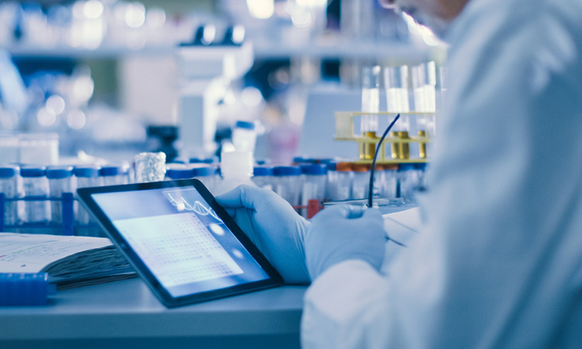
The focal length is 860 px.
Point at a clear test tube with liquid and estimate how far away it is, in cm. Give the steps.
Pixel: (424, 100)
Edges: (424, 63), (424, 157)
Size in pixels = 157 - 63 = 94 px
Actual size ≈ 14.6 cm
Distance = focal length · actual size / size in pixels = 860 · 14.6 / 94 = 133.6 cm
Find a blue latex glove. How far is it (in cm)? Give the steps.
Pixel: (271, 229)
Edges: (237, 187), (309, 281)
Size in pixels = √((309 - 237)² + (281 - 187)²) = 118 px
Actual size ≈ 14.1 cm
Distance = focal length · actual size / size in pixels = 860 · 14.1 / 118 = 102.8 cm
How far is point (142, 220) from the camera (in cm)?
96.9
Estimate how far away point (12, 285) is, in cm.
91.0
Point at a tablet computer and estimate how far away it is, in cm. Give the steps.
Pixel: (179, 240)
Edges: (80, 188), (278, 285)
Size in pixels = √((278 - 80)² + (285 - 188)²) = 220 px
Actual size ≈ 24.8 cm
Distance = focal length · actual size / size in pixels = 860 · 24.8 / 220 = 96.9 cm
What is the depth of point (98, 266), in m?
1.004
